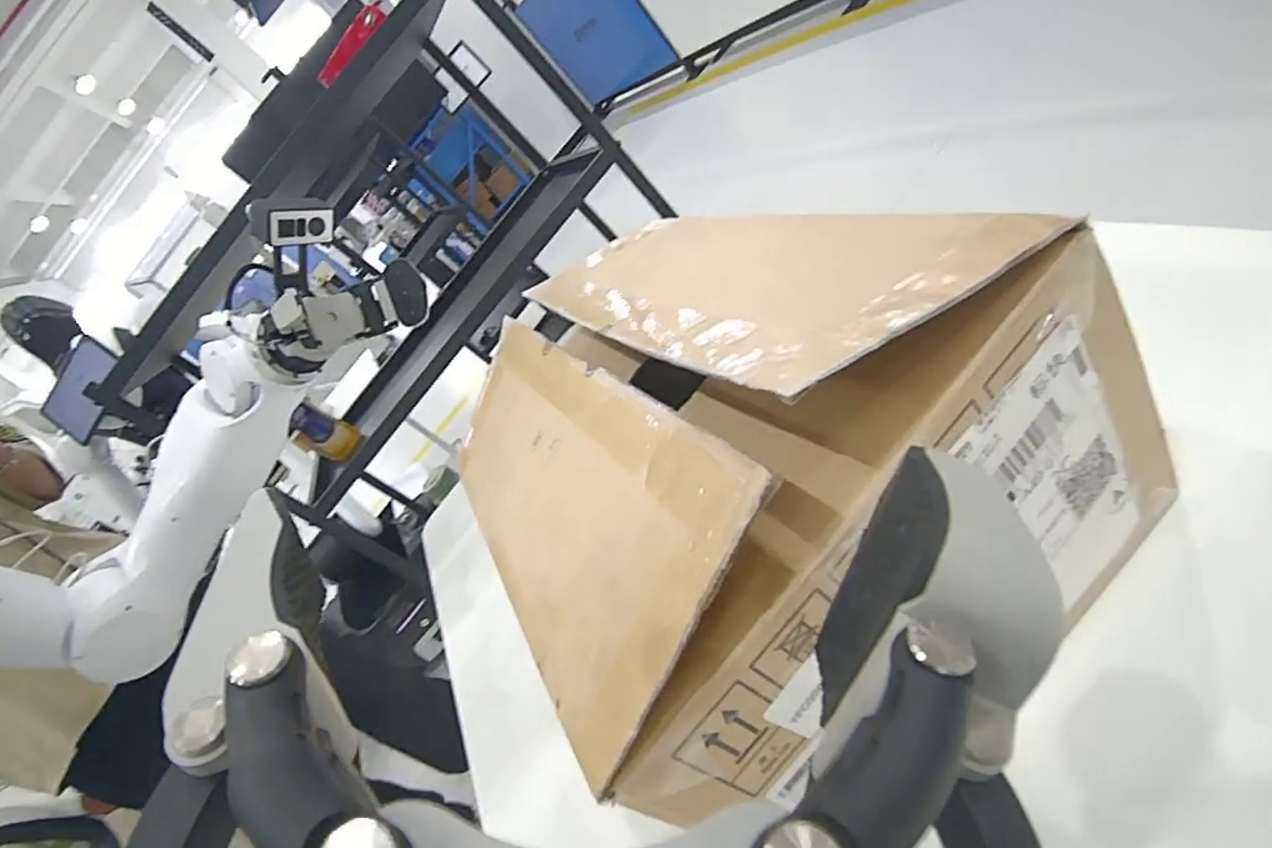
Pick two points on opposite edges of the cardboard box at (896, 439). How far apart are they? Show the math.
Actual span ≈ 26.8 cm
Opposite edges: (511, 600), (1133, 341)
Span in the image = sqrt((1133 - 511)^2 + (600 - 341)^2) = 674 px
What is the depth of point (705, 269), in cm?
29.5
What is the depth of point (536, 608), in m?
0.257
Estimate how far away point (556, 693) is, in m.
0.221
